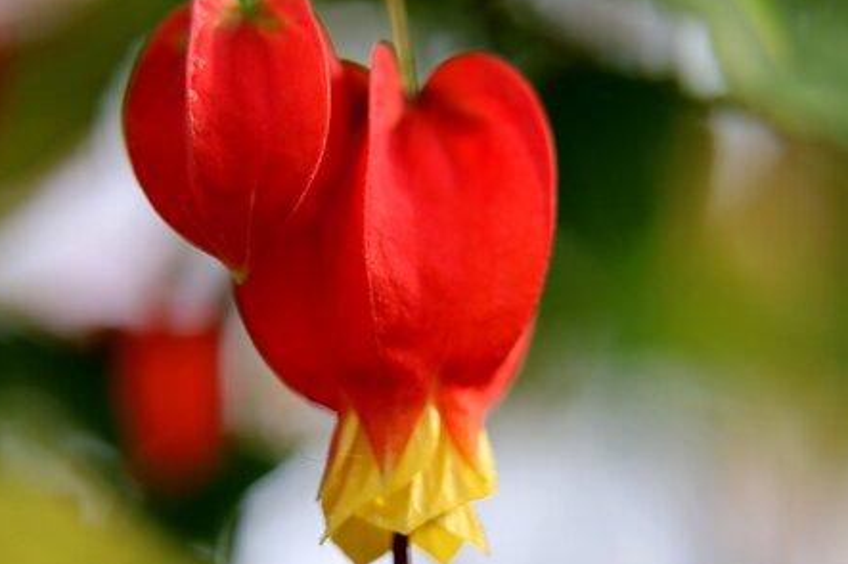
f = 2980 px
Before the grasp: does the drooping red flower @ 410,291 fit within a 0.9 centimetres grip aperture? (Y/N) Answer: N.
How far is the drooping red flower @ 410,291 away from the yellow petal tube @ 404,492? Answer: Straight line: 2 centimetres.
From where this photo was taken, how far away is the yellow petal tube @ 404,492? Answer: The camera is 24 centimetres from the yellow petal tube @ 404,492.
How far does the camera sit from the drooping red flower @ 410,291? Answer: 23 centimetres.
